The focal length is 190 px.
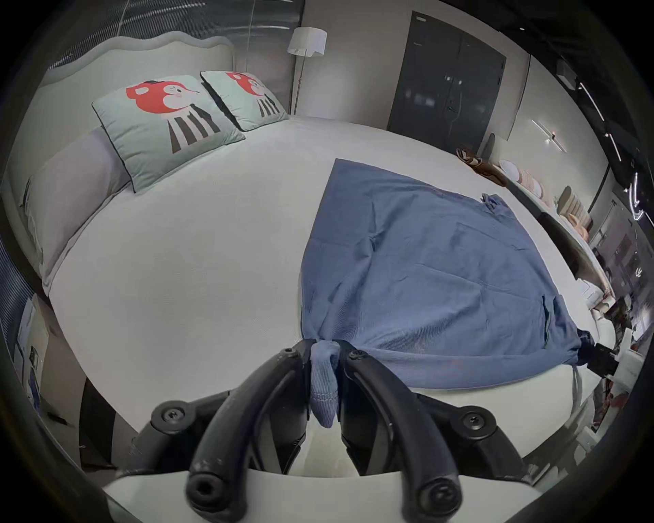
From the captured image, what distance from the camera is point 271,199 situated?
0.297m

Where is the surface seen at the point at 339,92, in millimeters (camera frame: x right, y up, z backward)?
(161, 2218, -1914)

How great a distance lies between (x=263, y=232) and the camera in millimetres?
246

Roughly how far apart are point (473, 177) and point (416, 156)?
1.037 ft

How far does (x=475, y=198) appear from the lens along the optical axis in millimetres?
464

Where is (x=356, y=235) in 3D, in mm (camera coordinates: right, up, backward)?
(38, 34, -255)

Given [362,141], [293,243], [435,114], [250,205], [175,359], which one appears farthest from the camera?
[435,114]

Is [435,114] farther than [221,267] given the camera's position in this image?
Yes

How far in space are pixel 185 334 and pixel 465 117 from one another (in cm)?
336.3

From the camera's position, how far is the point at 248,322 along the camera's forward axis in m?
0.170

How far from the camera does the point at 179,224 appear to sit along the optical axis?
24.0 cm

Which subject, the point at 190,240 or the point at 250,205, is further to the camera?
the point at 250,205

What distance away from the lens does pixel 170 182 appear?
320 mm

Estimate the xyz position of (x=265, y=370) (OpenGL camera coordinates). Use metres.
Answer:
(-0.026, -0.046, -0.071)

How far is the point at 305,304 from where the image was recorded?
0.187 meters

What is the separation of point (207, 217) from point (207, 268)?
0.099 metres

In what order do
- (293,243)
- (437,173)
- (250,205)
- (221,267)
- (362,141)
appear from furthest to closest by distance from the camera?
(362,141), (437,173), (250,205), (293,243), (221,267)

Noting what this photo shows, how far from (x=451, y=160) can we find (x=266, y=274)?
108.8 centimetres

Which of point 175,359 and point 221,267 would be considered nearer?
point 175,359

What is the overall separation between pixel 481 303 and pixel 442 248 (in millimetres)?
103

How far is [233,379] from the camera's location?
13.4cm

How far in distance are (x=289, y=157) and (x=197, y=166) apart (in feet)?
0.792

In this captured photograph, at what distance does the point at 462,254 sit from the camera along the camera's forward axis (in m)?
0.262
